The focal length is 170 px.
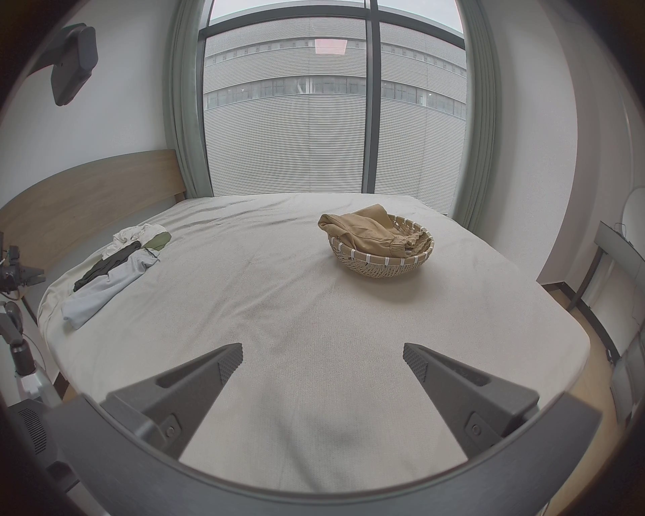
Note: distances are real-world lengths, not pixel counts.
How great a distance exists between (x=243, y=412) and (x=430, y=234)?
0.514m

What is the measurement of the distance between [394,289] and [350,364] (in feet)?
0.649

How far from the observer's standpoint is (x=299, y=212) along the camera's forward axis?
0.812 meters

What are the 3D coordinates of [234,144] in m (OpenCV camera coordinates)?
(-0.743, -0.972, 1.222)

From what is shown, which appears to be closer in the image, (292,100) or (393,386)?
(393,386)

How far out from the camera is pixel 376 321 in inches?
11.25

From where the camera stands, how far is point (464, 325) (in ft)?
0.858

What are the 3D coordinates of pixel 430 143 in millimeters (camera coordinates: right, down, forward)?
(893, -938, 1121)

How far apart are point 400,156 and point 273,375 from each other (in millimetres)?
1555

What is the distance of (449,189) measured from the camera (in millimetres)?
1288

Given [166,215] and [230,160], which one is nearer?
[166,215]

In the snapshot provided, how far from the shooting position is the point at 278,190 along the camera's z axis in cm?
143.8

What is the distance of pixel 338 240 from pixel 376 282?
0.419 ft

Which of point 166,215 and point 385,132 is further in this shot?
point 385,132

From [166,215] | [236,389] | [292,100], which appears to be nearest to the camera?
[236,389]

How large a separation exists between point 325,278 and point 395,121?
55.53 inches

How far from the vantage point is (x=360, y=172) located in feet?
4.509

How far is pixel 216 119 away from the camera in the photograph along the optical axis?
1.094 metres

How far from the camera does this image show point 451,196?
131.5 cm

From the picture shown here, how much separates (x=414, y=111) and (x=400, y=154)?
38.0cm

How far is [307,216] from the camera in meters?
0.755

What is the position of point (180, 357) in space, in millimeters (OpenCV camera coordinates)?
(-230, 161, 211)

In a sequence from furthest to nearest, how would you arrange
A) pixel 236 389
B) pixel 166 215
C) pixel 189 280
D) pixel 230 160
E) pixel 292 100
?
1. pixel 230 160
2. pixel 292 100
3. pixel 166 215
4. pixel 189 280
5. pixel 236 389
